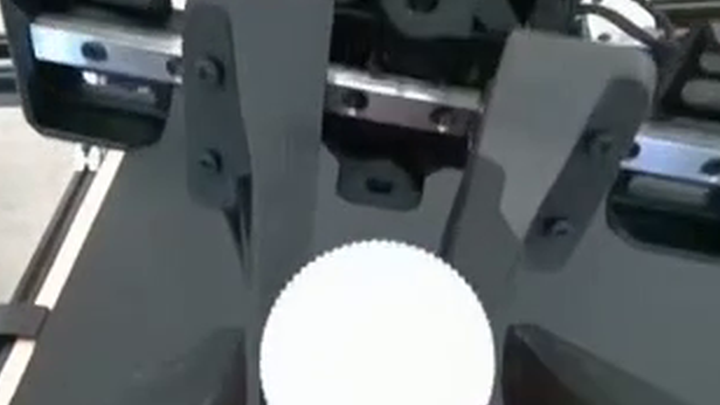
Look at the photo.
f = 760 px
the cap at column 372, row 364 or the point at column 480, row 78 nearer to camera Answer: The cap at column 372, row 364
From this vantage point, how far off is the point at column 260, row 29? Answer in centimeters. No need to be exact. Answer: Roughly 15 centimeters
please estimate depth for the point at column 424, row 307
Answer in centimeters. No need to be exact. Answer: Roughly 9 centimeters
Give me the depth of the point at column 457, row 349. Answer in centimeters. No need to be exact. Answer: Roughly 8 centimeters
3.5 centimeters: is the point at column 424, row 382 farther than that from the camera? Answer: Yes
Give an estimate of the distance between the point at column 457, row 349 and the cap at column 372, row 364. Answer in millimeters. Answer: Roughly 9 millimeters
